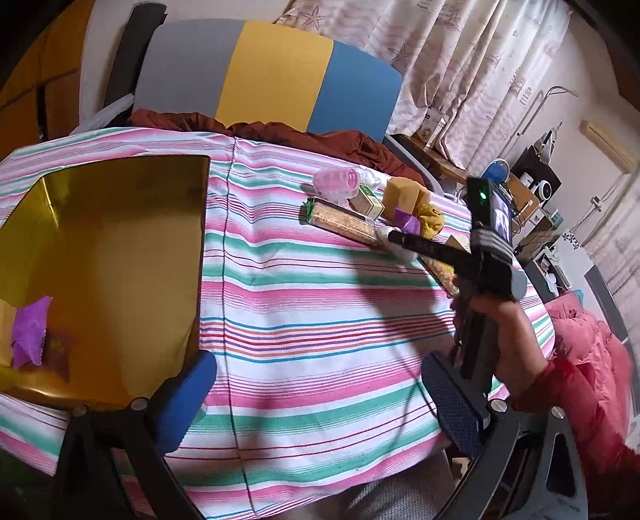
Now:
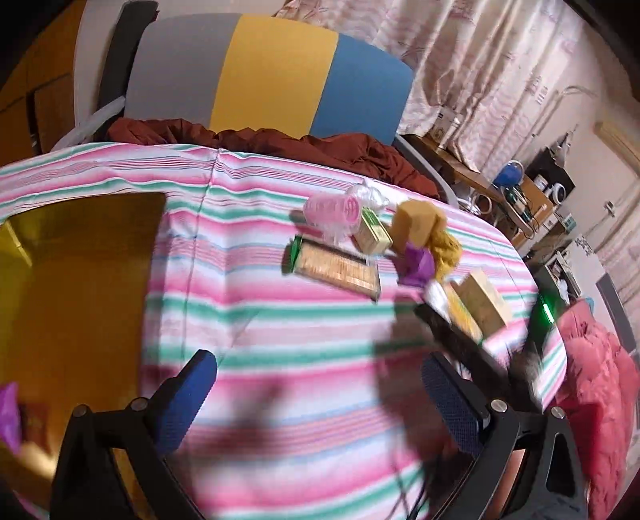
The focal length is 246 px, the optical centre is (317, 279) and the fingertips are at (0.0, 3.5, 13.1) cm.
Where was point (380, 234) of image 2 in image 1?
[374, 201]
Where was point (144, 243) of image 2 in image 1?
[181, 199]
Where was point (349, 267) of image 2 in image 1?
[352, 221]
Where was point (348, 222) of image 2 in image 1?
[350, 188]
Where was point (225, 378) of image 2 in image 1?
[260, 290]
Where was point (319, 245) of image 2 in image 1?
[328, 203]
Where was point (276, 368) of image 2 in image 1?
[299, 282]
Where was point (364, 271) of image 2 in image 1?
[364, 225]
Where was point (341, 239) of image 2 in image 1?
[343, 204]
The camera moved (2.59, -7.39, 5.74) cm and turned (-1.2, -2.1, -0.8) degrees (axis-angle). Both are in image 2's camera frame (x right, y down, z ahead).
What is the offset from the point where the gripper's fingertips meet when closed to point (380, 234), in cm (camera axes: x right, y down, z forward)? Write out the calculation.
Match in image 1: (374, 201)
Lens distortion: too large to triangulate
Estimated depth ≈ 31.5 cm
Right of the camera ≈ 8.3 cm
Down from the camera ≈ -6.0 cm
Offset = (right, down, depth) - fingertips = (8.3, -6.0, 31.5) - (0.0, 3.5, 13.1) = (8.3, -9.5, 18.4) cm
Between the fingers? no
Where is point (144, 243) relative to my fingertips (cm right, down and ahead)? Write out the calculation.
Match in image 1: (181, 199)
Lens distortion: too large to triangulate
Estimated depth ≈ 21.9 cm
Right of the camera ≈ -19.1 cm
Down from the camera ≈ -3.9 cm
Offset = (right, down, depth) - fingertips = (-19.1, -3.9, 21.9) - (0.0, 3.5, 13.1) = (-19.1, -7.4, 8.8) cm
Between the fingers? no
